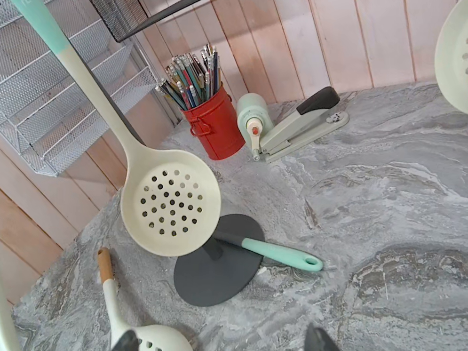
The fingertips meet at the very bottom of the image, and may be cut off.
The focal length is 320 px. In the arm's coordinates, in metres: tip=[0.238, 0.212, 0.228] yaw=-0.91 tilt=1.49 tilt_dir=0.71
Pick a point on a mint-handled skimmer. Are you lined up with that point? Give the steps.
Mint-handled skimmer: pixel (170, 205)
Going straight down, the gripper lands: below the image
Offset right in the image ≈ -0.111 m
Offset up in the image ≈ 0.213 m
Image right, in the arm's axes = (cos(yaw), sin(yaw)) = (cos(-0.91), sin(-0.91)) = (0.614, -0.790)
Image up, in the arm's axes = (-sin(yaw), cos(yaw)) = (0.790, 0.614)
Move = offset right · image right + offset up · image up = -0.111 · (0.614, -0.790) + 0.213 · (0.790, 0.614) = (0.100, 0.218) m
New position = tip + move = (0.238, 0.212) + (0.100, 0.218) = (0.338, 0.430) m
Distance to move = √(0.100² + 0.218²) = 0.240 m
Lined up (within 0.02 m)? 0.240 ≥ 0.02, so no
